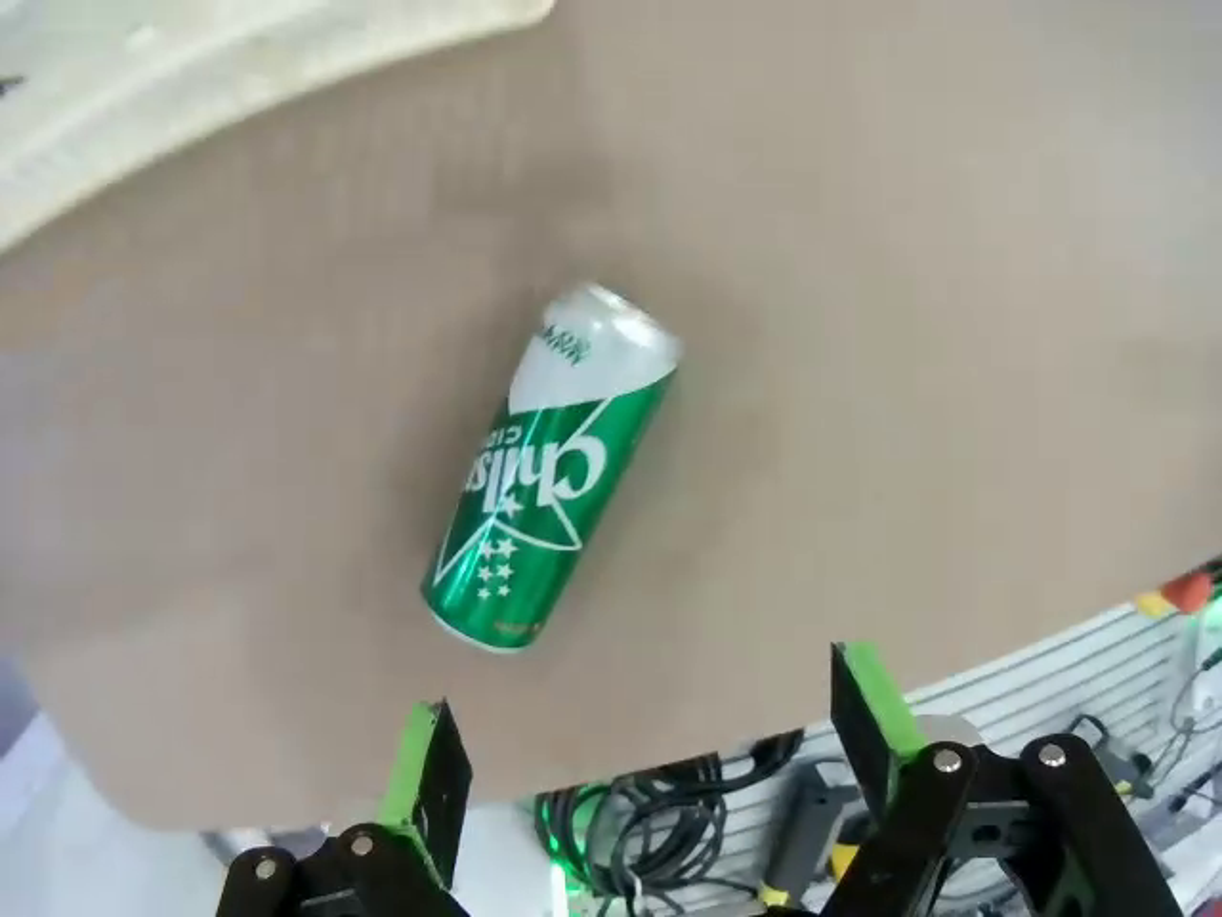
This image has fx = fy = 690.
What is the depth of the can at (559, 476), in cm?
25.0
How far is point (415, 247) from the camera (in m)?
0.255
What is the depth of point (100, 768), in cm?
32.5
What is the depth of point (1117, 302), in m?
0.288
